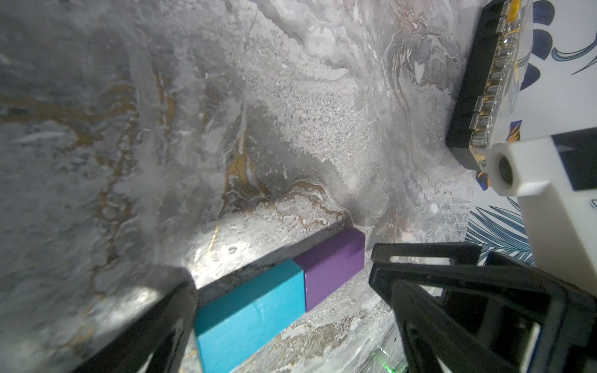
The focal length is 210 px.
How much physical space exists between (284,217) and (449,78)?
26.0 cm

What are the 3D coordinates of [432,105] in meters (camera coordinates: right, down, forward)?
(0.152, -0.074, 0.229)

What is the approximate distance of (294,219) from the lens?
130 millimetres

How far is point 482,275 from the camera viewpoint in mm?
114

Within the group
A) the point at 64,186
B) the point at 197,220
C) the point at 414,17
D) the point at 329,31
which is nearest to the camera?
the point at 64,186

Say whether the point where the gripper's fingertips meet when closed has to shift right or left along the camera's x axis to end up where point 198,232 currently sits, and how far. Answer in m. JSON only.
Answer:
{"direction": "left", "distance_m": 0.044}

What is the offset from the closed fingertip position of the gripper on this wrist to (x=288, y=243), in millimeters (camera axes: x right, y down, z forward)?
(-4, -12, 35)

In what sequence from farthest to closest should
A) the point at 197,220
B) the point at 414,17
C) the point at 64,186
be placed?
the point at 414,17, the point at 197,220, the point at 64,186

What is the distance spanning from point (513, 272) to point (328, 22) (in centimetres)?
16.6

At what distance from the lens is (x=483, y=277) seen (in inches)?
4.48

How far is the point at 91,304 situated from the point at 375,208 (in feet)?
0.611

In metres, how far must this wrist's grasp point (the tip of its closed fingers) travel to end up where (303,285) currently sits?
0.029

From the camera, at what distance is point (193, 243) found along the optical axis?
0.095 m

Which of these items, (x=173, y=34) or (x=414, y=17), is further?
(x=414, y=17)

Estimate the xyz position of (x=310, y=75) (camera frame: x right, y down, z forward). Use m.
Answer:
(0.010, -0.055, 0.120)

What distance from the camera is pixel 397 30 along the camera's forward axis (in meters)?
0.166

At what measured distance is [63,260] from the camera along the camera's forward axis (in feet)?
0.228

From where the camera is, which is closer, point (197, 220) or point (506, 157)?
point (197, 220)

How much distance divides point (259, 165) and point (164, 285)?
2.57 inches

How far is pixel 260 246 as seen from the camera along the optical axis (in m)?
0.118

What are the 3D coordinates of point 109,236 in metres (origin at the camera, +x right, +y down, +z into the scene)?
(-0.067, 0.020, 0.076)

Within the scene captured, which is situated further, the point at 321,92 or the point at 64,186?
the point at 321,92

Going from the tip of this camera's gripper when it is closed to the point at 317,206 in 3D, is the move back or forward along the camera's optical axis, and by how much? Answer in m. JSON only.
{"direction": "forward", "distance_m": 0.046}

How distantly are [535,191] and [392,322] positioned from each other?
208 mm

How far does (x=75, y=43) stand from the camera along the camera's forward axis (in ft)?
0.207

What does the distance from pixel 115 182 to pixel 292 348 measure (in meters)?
0.149

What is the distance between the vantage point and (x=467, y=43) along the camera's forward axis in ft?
0.868
